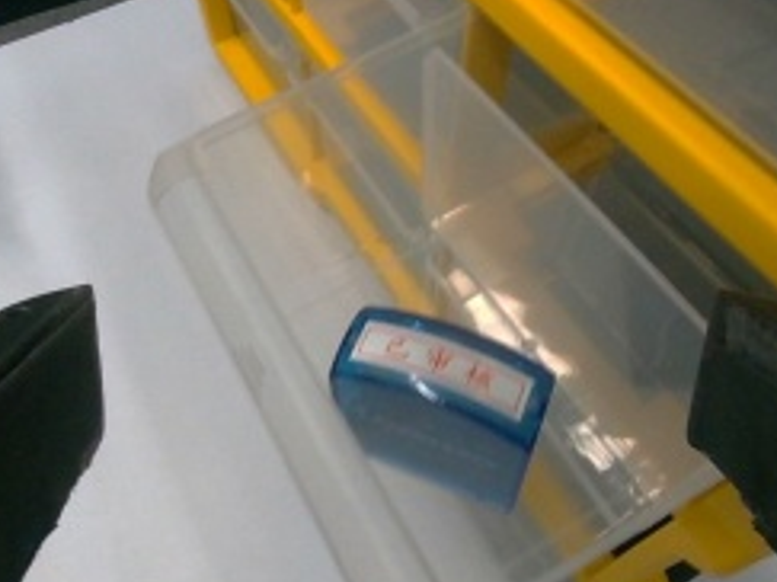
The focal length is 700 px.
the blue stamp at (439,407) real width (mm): 45
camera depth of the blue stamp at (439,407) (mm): 145
